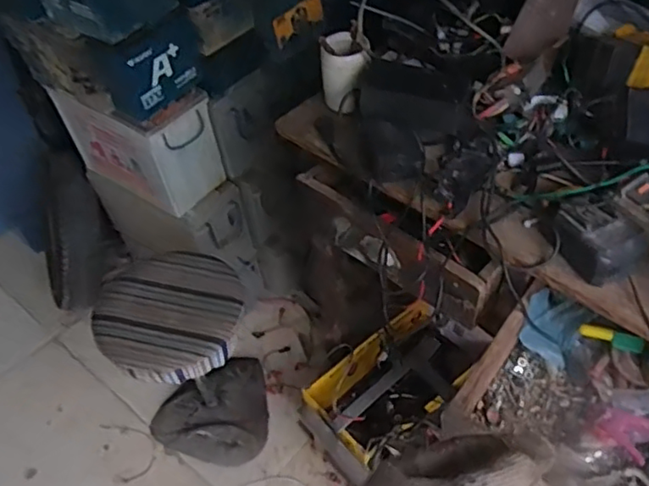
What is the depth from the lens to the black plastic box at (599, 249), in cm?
82.3
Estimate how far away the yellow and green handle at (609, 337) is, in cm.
88.4
